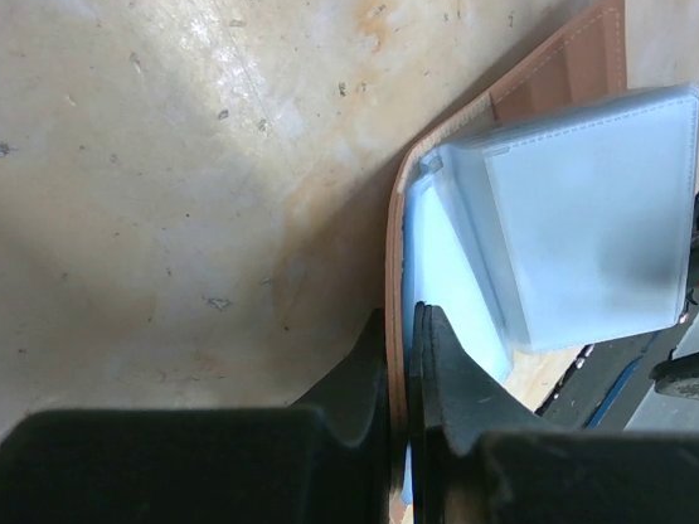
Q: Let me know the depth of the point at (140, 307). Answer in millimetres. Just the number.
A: 112
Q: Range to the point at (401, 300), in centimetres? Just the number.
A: 12.2
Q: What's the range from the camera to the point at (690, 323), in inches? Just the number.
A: 14.5
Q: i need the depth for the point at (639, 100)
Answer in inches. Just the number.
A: 4.9
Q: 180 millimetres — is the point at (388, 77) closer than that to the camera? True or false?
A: True.
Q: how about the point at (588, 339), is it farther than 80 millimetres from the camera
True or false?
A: True.
